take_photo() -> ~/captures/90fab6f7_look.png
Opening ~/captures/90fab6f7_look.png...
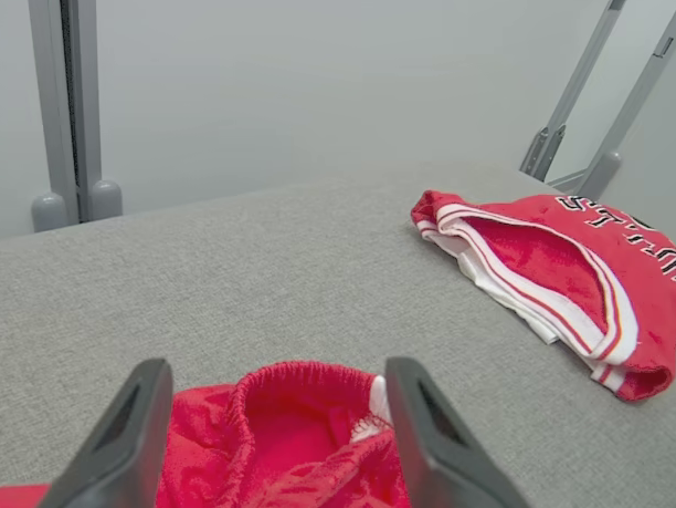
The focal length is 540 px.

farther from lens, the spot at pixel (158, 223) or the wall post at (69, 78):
the wall post at (69, 78)
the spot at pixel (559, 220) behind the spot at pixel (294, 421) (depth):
9.2 in
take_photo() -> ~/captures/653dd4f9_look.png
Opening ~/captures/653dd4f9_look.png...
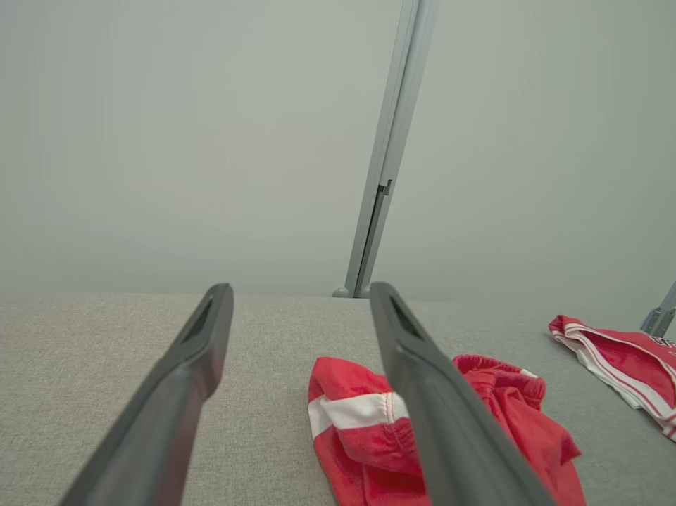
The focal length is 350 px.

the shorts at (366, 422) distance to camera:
8.3 in
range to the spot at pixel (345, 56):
24.8 in
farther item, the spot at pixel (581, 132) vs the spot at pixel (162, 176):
the spot at pixel (581, 132)
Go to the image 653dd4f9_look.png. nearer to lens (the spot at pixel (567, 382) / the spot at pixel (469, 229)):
the spot at pixel (567, 382)
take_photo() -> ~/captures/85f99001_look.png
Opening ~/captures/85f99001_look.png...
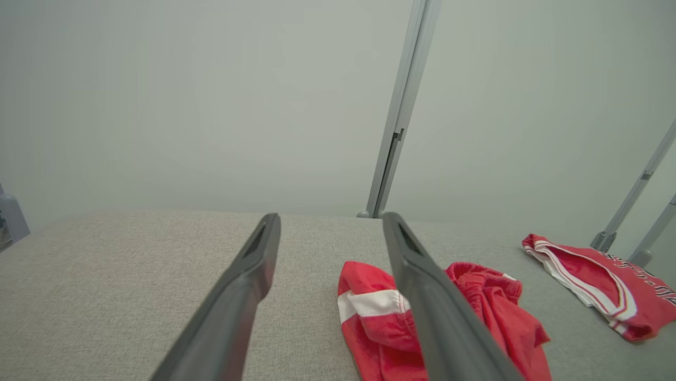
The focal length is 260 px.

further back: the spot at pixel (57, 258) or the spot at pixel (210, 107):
the spot at pixel (210, 107)
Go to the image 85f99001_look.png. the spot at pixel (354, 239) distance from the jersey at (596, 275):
14.7 in
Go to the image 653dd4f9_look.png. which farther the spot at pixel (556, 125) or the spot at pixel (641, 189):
the spot at pixel (641, 189)
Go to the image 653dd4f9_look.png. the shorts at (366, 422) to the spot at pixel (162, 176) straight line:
23.3 in
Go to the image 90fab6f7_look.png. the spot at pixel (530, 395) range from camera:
12.0 in
